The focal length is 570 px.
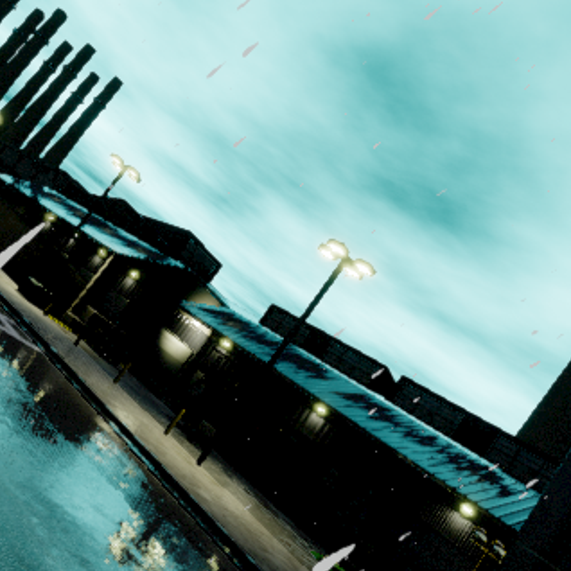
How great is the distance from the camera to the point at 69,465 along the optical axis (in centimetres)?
1123

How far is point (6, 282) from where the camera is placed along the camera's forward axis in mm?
30530

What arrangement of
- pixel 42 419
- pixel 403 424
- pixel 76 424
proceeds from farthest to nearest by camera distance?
pixel 403 424, pixel 76 424, pixel 42 419

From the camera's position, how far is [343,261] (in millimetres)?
23414

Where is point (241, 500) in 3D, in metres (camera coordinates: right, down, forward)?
(-1.89, 8.37, 23.05)

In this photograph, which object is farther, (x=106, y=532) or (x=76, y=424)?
(x=76, y=424)

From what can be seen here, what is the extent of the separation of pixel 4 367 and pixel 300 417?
2579cm

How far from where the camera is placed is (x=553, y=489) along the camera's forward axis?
24.3 metres

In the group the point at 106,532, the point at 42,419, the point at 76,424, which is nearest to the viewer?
the point at 106,532

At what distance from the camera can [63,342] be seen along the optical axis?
2552cm

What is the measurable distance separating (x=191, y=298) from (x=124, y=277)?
19.1ft

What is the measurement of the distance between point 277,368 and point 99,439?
18.8 m

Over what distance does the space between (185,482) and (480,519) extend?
19.8 m

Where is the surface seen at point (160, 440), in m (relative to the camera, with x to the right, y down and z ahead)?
(-4.58, 5.59, 20.53)

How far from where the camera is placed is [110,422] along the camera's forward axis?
17844mm

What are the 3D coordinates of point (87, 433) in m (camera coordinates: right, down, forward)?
(-5.27, 3.93, 14.69)

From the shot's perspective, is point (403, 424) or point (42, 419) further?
point (403, 424)

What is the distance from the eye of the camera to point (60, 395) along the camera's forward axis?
1629 centimetres

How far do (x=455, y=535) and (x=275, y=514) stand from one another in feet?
33.9

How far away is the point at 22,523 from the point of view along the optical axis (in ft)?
24.8

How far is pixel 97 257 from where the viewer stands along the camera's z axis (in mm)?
45336

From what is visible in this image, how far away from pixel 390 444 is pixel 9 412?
829 inches
